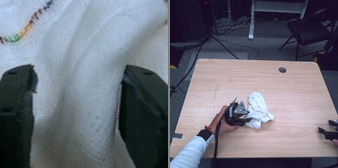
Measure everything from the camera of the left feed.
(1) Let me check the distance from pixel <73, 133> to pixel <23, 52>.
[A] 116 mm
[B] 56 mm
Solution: B
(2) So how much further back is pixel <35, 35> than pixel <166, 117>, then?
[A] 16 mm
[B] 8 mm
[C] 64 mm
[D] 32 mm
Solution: C
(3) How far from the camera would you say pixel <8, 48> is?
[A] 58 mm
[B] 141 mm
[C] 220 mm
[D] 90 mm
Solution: B
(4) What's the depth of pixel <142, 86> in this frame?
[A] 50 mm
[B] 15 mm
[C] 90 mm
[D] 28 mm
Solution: C
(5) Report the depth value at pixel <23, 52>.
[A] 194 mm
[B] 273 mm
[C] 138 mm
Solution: C
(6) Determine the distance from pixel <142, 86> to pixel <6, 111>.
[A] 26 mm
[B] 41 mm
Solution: B
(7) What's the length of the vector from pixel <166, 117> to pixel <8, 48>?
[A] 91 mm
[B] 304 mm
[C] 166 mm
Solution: A
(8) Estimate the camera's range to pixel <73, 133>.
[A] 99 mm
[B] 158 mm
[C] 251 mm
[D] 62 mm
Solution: A
